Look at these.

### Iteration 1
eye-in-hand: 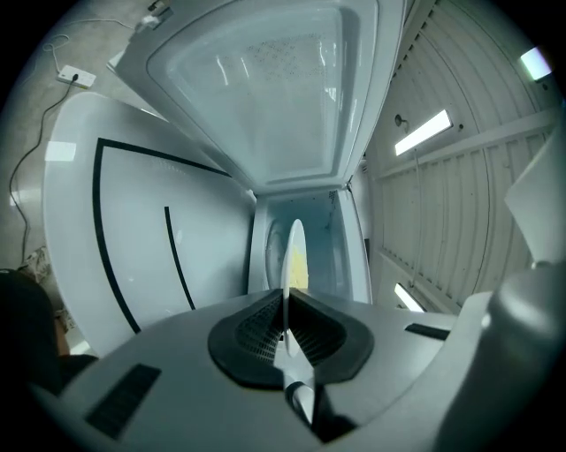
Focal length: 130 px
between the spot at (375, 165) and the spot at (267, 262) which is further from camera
The spot at (375, 165)

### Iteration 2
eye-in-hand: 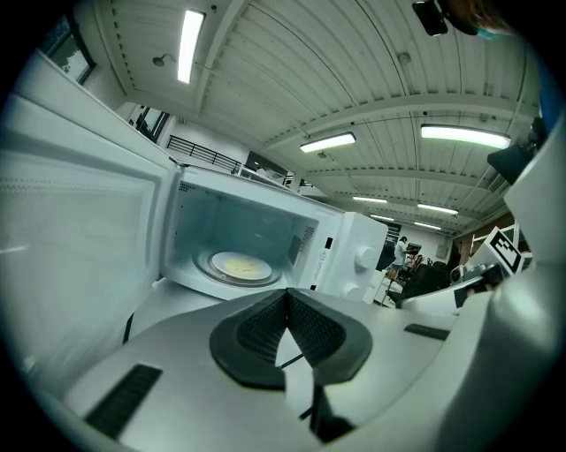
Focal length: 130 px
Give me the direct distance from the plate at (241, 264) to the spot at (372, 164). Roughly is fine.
3703 millimeters
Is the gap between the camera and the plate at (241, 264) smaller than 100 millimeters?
No
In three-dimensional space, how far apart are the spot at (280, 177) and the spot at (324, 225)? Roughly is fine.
4054 millimeters
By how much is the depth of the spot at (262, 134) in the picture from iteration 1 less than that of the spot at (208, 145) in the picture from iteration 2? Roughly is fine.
3412 millimeters
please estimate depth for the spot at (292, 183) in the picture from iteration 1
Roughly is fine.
301 millimeters
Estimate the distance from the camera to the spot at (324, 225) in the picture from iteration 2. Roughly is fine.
253 millimeters
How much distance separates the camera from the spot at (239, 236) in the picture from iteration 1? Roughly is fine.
269 millimeters
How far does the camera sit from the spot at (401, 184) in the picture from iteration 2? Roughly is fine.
2981 millimeters
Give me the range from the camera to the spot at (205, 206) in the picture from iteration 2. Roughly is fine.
392 millimeters
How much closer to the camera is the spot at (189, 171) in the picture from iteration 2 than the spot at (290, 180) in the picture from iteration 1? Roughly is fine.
77 millimeters
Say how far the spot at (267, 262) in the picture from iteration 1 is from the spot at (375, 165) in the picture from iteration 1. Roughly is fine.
3911 millimeters
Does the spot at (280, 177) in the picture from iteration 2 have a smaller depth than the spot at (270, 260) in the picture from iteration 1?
No
